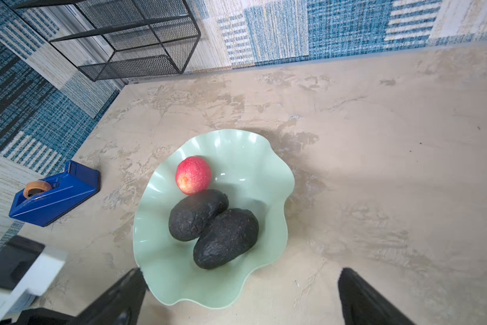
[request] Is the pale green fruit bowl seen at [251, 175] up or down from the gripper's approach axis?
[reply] It's down in the gripper's frame.
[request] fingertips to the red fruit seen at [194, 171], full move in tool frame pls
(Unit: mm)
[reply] It's 66 millimetres to the left, 49 millimetres down and 200 millimetres forward.
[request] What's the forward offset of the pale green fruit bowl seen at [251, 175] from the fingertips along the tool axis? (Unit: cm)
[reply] Around 21.2 centimetres forward.
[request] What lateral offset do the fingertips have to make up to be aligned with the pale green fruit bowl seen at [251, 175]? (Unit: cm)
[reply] I'd say 1.9 centimetres to the right.
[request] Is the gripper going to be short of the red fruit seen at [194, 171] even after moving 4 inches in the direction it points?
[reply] yes
